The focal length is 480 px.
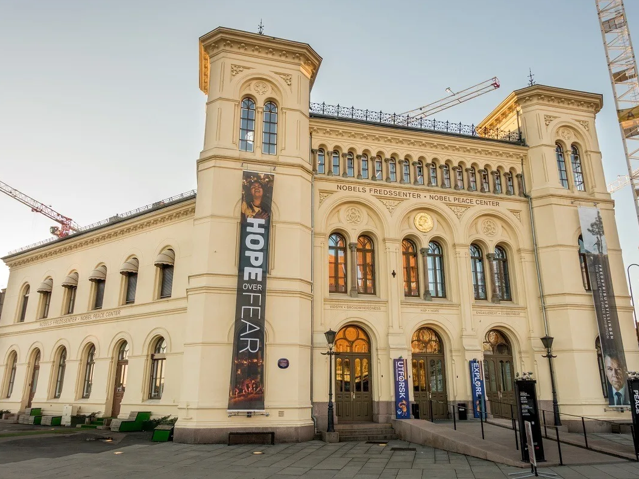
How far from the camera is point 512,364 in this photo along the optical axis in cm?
2211

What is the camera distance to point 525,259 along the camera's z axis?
76.0ft

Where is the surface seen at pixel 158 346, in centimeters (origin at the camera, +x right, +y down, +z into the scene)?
(-762, 504, 2298)

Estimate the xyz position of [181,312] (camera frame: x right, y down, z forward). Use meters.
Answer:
(-6.25, 3.30, 21.96)

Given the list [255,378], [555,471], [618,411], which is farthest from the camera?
[618,411]

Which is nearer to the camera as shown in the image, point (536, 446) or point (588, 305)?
point (536, 446)

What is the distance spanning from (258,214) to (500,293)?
1239cm

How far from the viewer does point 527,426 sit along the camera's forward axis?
1245cm

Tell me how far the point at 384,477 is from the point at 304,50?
57.4 ft

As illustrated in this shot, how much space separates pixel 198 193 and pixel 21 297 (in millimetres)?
19005

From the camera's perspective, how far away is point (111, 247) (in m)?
26.5

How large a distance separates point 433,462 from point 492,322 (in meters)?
10.2

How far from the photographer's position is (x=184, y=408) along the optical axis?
17250 millimetres

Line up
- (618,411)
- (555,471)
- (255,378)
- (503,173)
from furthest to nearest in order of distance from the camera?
(503,173), (618,411), (255,378), (555,471)

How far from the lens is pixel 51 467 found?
12.8 metres

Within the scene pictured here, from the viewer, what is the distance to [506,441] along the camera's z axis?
15097 millimetres

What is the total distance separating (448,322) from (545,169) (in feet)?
30.8

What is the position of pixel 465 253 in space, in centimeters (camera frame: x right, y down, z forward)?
(685, 65, 2265)

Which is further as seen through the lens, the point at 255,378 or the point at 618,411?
the point at 618,411

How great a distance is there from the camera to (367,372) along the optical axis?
20.4 m

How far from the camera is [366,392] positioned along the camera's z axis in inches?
791

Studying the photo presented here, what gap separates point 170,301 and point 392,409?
1102cm

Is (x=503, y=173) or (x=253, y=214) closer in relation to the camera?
(x=253, y=214)
